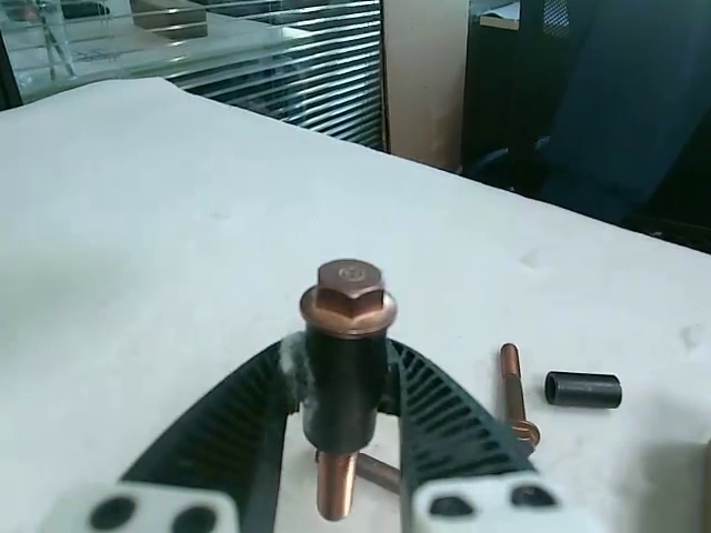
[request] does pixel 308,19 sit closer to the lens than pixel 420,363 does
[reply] No
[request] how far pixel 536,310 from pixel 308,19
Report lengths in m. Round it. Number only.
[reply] 1.03
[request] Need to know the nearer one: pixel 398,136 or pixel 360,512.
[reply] pixel 360,512
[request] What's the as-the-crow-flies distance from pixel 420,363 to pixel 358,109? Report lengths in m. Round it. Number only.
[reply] 1.35
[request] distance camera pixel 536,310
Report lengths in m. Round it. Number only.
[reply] 0.35
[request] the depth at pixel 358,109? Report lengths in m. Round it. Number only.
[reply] 1.39
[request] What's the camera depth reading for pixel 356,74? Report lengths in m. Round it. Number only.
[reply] 1.33
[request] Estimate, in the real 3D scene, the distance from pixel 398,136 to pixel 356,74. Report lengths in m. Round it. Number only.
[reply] 0.28
